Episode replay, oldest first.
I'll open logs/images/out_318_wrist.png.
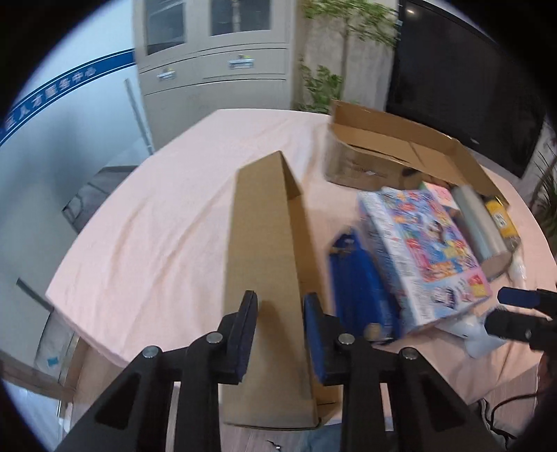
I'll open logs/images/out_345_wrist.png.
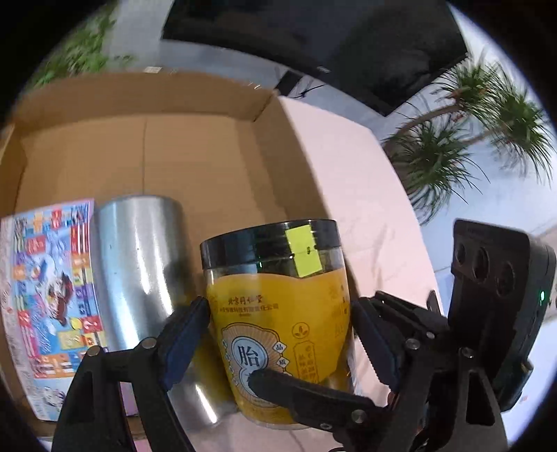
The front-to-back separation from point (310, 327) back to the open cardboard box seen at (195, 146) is 0.173m.
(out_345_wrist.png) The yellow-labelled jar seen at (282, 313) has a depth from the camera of 0.087m.
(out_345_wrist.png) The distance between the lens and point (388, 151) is 1.127m.
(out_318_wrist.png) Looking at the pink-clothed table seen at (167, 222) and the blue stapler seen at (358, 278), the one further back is the pink-clothed table.
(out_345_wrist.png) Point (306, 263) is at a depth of 0.091m.
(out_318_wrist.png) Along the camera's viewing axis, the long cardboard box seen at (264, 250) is 0.148m out.
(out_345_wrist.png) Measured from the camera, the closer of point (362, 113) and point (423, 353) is point (423, 353).
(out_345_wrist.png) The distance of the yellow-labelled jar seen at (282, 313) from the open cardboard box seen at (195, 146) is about 0.262m.
